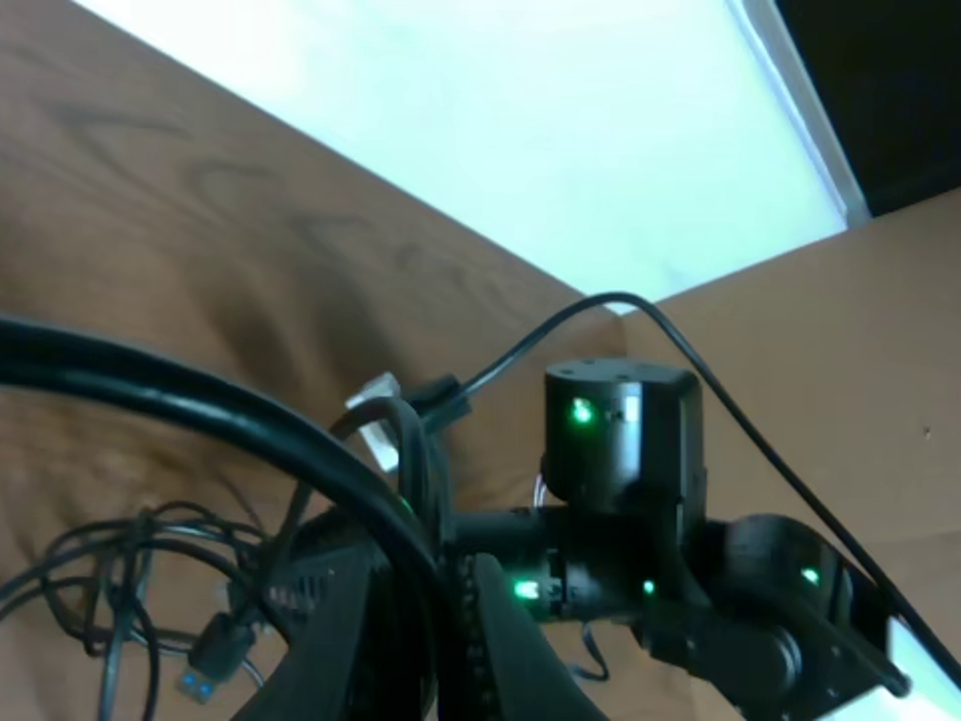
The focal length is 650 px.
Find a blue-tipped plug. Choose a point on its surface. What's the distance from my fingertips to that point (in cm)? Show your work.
Where the fingertips would meet: at (416, 592), depth ≈ 9.5 cm
Blue-tipped plug: at (225, 641), depth ≈ 33.5 cm
Forward = object depth − fingertip depth = 33.5 − 9.5 = 24.0 cm
Right of the fingertips ≈ -10.2 cm
Down from the fingertips ≈ 11.1 cm
Distance = √(forward² + right² + down²) = √(24.0² + (-10.2)² + 11.1²) = 28.3 cm
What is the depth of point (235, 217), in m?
0.529
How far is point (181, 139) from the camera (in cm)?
51.1
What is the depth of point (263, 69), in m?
0.549
